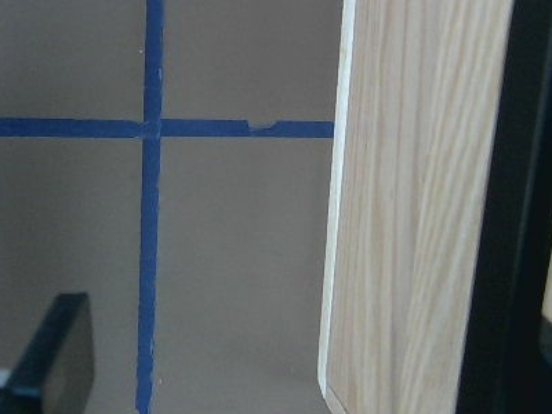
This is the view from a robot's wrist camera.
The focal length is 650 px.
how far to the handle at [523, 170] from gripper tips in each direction The move is 3.7 centimeters right, 4.6 centimeters up and 4.4 centimeters back.
